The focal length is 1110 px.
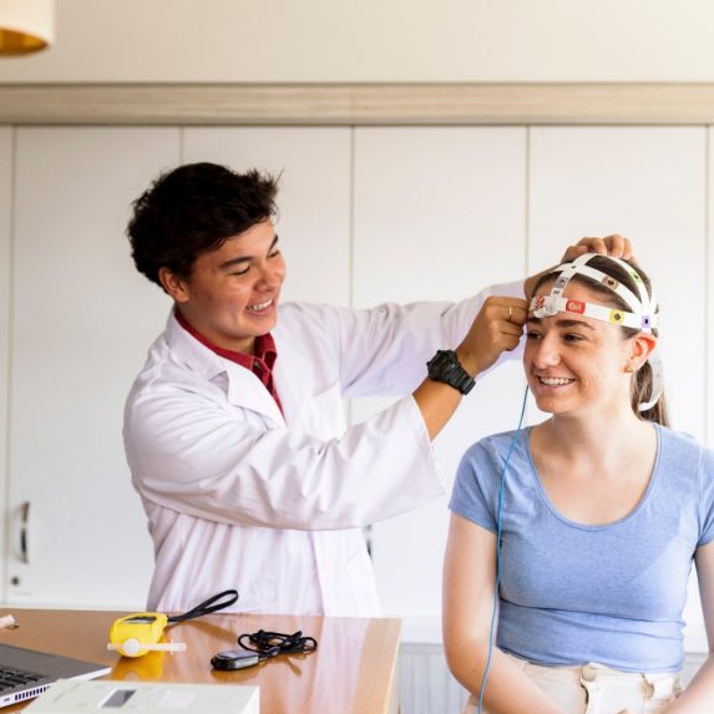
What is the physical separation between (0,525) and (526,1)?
233cm

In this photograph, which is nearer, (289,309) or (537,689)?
(537,689)

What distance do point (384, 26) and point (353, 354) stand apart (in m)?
1.37

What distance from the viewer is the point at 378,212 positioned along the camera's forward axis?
11.3ft

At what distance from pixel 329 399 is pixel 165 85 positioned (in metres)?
1.54

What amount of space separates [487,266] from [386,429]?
1635mm

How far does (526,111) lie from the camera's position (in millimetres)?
3324

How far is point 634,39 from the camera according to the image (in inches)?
130

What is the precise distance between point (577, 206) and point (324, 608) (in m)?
1.80

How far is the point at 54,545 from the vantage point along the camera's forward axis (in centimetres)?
355

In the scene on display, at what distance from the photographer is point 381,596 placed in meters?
3.44

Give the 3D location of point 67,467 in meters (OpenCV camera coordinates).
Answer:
(-0.92, 0.35, 3.55)

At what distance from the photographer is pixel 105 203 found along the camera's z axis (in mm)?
3540

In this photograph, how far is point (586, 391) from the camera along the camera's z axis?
6.31 feet

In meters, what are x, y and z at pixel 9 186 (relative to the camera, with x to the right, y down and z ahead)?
(-1.12, -0.55, 3.57)

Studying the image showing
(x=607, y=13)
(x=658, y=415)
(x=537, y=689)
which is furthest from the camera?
(x=607, y=13)

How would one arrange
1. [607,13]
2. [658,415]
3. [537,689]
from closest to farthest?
[537,689] < [658,415] < [607,13]

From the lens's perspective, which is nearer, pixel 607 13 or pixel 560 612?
pixel 560 612

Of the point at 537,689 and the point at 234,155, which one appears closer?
the point at 537,689

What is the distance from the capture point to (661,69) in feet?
10.8

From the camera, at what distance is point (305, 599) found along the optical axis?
6.66ft

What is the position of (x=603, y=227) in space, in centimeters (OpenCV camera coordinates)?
(76, -40, 336)

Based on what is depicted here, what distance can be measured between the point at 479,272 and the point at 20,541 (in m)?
1.68
